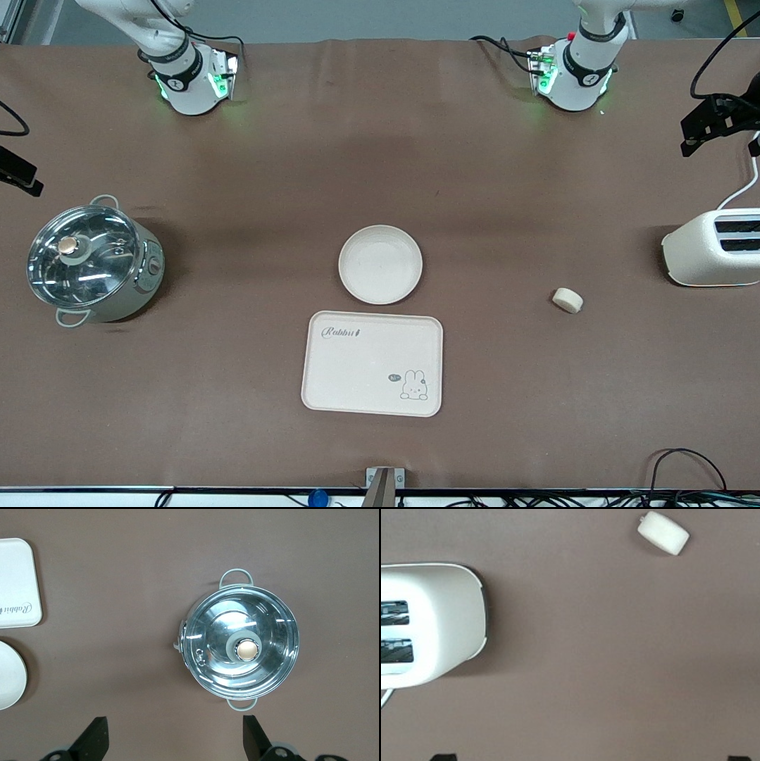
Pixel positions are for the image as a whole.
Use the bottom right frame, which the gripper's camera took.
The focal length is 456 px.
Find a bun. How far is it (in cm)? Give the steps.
Position in the image: (664, 531)
Endpoints: (641, 519), (684, 546)
Apparent span = sqrt((684 - 641)^2 + (546 - 519)^2) = 51 px
True span: about 6.7 cm
Distance from the camera = focal length * true span / apparent span = 456 * 6.7 / 51 = 59.9 cm
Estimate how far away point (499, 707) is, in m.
0.657
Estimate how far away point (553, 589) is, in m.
0.632
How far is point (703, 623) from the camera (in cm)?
63.3
